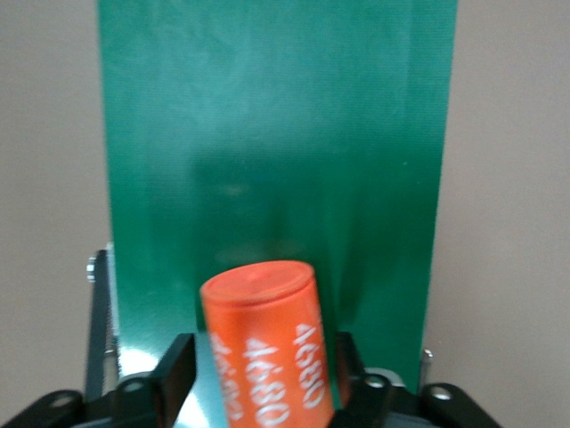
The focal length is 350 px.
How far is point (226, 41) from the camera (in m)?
0.141
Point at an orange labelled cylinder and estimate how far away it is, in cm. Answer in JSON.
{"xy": [262, 311], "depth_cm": 12.4}
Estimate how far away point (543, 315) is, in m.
0.245
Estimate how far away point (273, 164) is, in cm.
15.0
